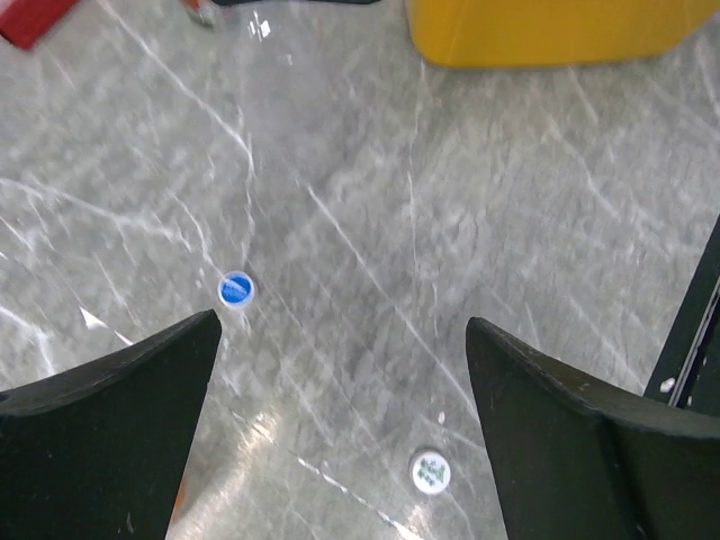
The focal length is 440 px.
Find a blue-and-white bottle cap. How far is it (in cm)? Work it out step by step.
Pixel: (236, 289)
Edges: (218, 290), (253, 290)
Apparent size = 253 - 218 = 35 px
Physical size ≈ 2.8 cm
Distance from the camera = focal length × physical size / apparent size = 440 × 2.8 / 35 = 35.2 cm
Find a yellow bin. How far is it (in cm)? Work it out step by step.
Pixel: (456, 33)
Edges: (412, 33), (687, 33)
Apparent size = 687 - 412 = 275 px
Physical size ≈ 25.9 cm
Distance from the camera = focal length × physical size / apparent size = 440 × 25.9 / 275 = 41.4 cm
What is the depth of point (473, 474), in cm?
33.8
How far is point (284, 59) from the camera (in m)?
0.433
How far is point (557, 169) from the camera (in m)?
0.411
